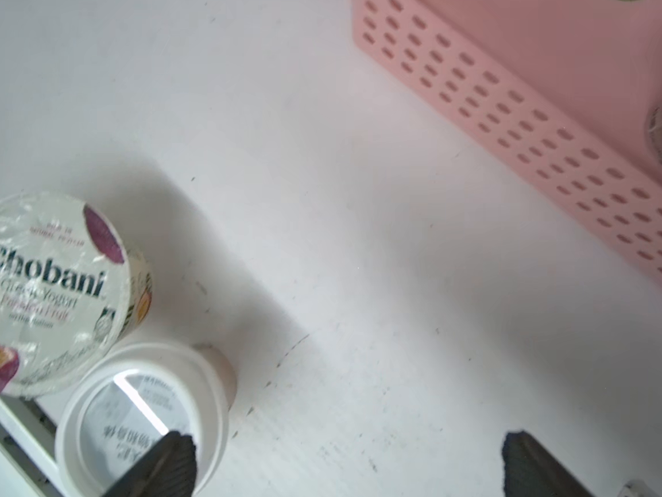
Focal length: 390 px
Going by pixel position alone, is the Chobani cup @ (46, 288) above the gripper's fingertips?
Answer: yes
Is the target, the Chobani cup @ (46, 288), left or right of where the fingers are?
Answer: left
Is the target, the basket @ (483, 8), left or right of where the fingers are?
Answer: right
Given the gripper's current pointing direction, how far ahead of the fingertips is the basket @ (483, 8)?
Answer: 244 millimeters
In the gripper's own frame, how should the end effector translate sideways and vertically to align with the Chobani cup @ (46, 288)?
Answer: left 148 millimeters and down 23 millimeters
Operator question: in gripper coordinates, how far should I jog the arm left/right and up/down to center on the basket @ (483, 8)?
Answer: right 101 millimeters and up 98 millimeters
